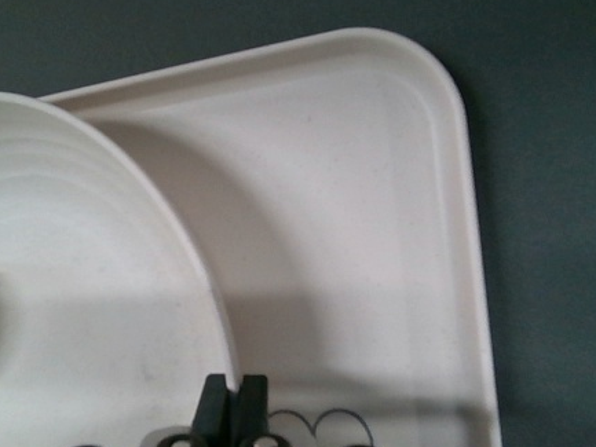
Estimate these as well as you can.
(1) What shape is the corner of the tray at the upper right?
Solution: The corner is smoothly rounded.
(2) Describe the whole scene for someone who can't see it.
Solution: A round, off-white dish sits at the left, overlapping a pale tray with a raised rim, on a dark surface. The dish casts a soft shadow on the tray, and the black gripper tips reach in from the bottom edge. Part of a dark curved line drawing shows on the tray near the gripper.
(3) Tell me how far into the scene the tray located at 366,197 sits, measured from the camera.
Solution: Depth: 0.172m.
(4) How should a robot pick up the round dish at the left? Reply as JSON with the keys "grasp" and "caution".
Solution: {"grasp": "pinch the rim with one finger inside and one outside", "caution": "keep it level and avoid scraping the surface underneath"}
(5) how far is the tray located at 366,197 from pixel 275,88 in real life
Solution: Roughly 0.049m.
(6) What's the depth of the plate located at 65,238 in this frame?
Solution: Roughly 0.192m from the viewpoint.
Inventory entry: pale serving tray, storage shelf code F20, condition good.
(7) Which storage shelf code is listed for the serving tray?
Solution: The listed storage shelf code is F20.
